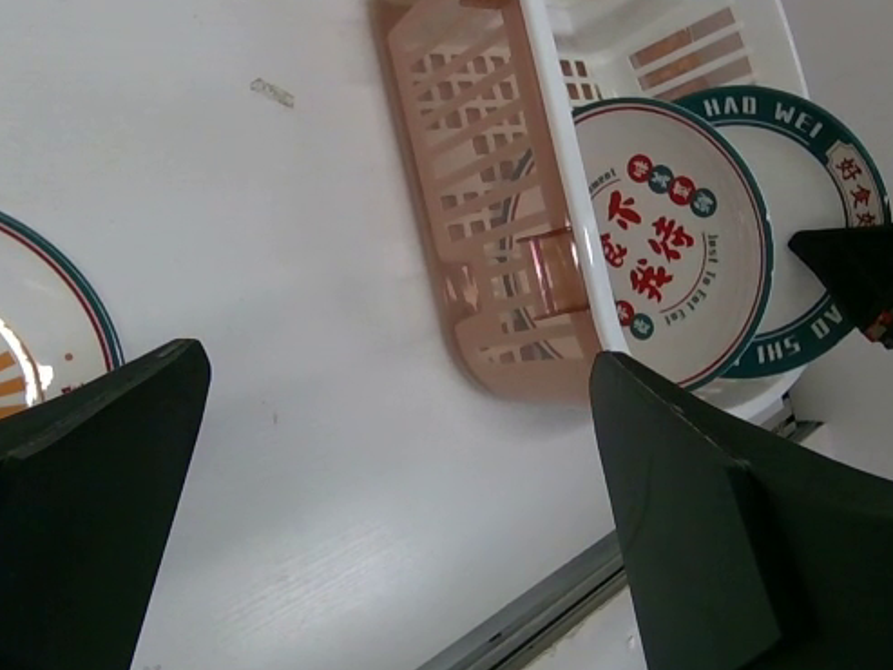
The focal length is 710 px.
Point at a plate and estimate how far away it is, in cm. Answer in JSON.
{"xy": [819, 181], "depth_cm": 45.8}
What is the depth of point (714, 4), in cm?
59.1
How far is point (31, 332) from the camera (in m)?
0.345
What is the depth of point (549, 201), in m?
0.383
